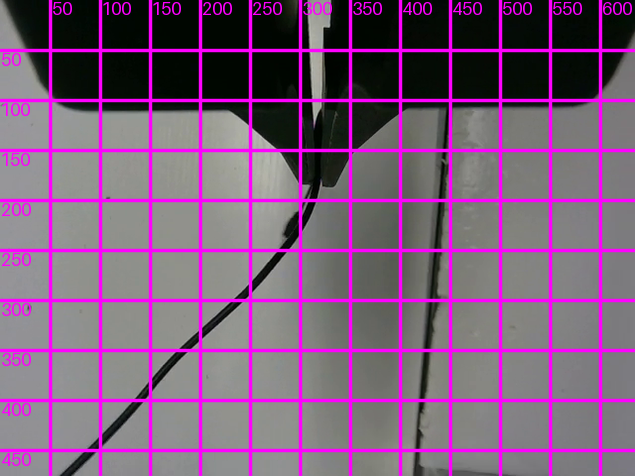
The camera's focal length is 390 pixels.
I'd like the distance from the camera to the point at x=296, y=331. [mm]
It's 293 millimeters away.
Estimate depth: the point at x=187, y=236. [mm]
About 293 millimeters.
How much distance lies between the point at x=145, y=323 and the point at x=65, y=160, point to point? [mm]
They're about 139 millimeters apart.
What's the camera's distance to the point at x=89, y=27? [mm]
Somewhere near 30 millimeters.
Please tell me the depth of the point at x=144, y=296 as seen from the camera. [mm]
Maybe 295 millimeters.
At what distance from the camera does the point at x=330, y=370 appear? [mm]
Roughly 293 millimeters.
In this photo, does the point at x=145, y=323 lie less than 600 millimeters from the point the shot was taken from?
Yes.
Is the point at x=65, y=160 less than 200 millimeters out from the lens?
No.
